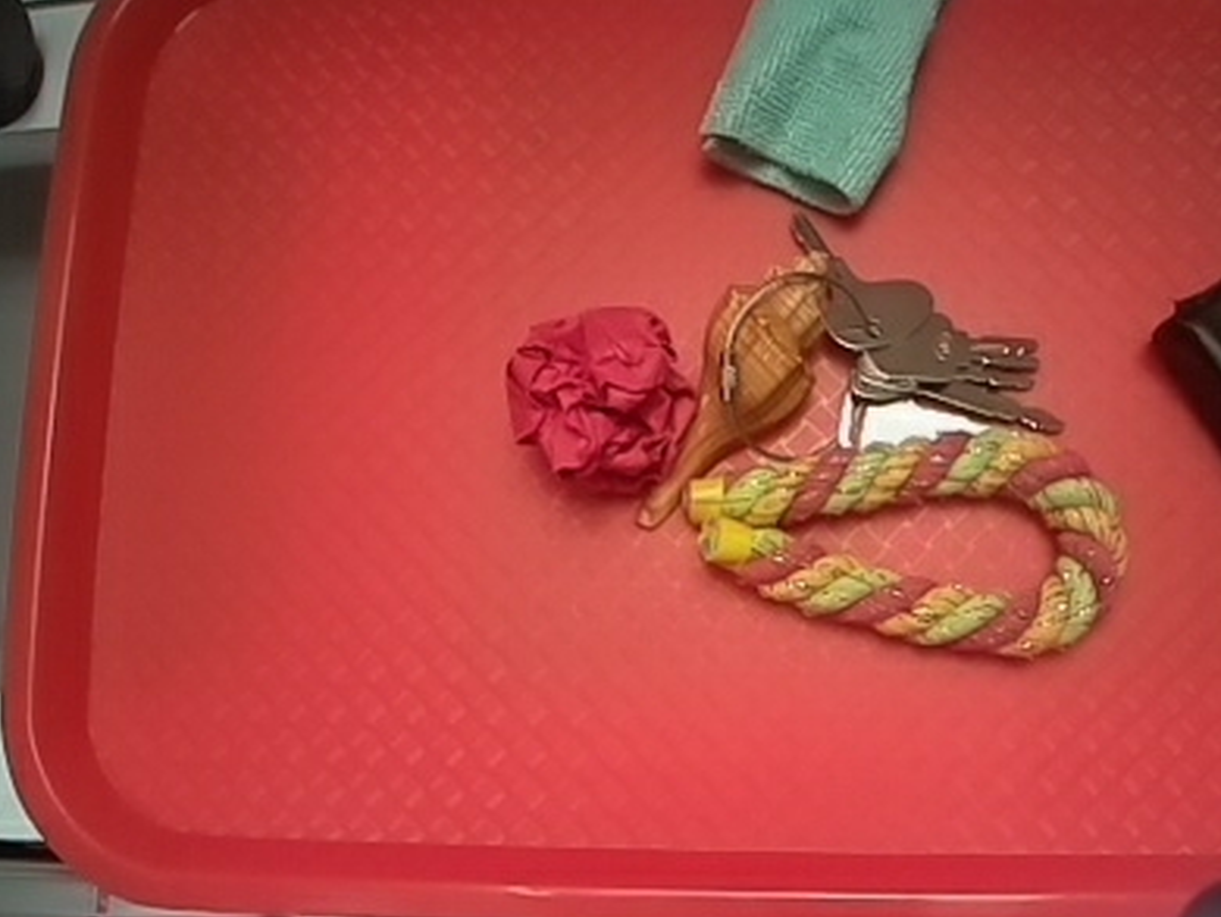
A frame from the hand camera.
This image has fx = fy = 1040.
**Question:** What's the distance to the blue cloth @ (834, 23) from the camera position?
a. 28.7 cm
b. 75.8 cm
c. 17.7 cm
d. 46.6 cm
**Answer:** a

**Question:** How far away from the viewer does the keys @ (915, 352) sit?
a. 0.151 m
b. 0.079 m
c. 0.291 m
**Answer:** c

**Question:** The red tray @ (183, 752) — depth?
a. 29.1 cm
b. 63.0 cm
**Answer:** a

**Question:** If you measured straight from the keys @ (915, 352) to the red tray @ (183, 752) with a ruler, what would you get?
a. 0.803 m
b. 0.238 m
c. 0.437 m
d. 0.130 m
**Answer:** b

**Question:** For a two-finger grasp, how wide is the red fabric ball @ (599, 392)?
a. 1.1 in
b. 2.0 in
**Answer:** b

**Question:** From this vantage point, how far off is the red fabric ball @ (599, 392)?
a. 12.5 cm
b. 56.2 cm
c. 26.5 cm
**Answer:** c

